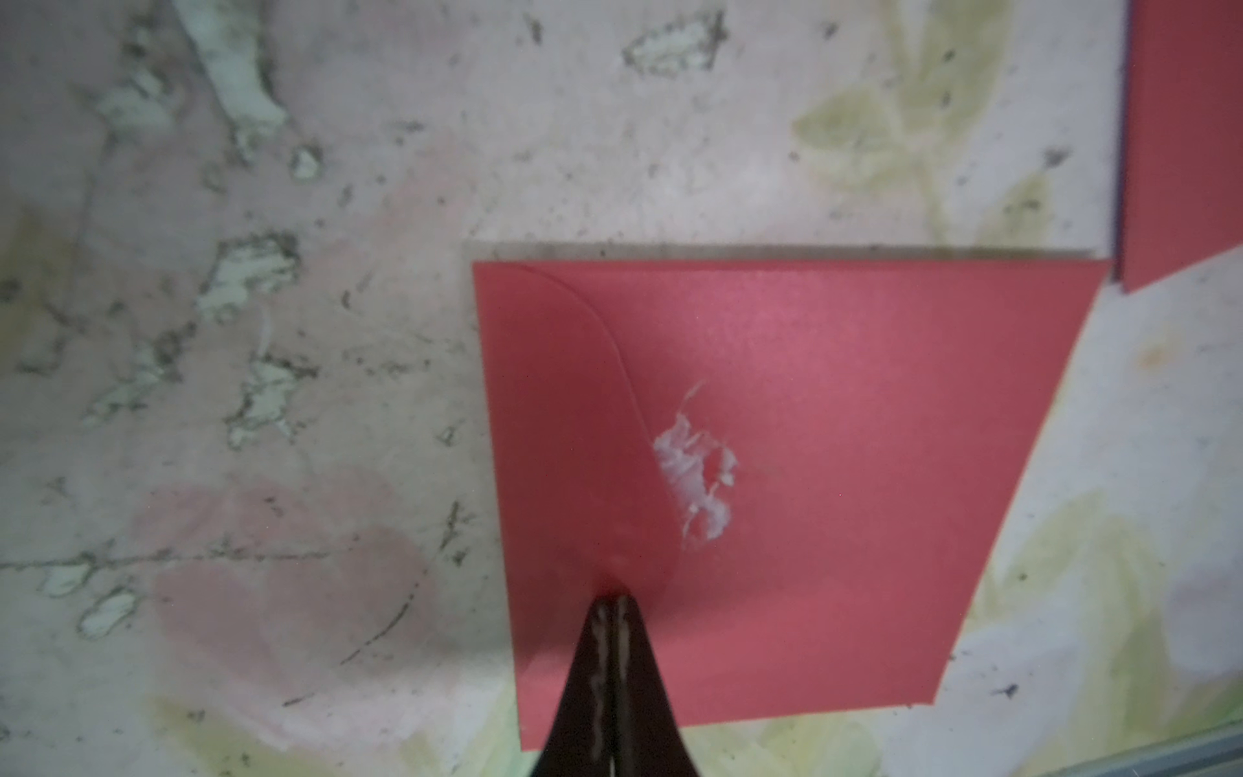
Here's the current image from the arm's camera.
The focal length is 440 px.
1. I need the width of the square red paper envelope at [874, 416].
10.8 centimetres
2. distance from camera to the square red paper envelope at [874, 416]?
8.4 centimetres
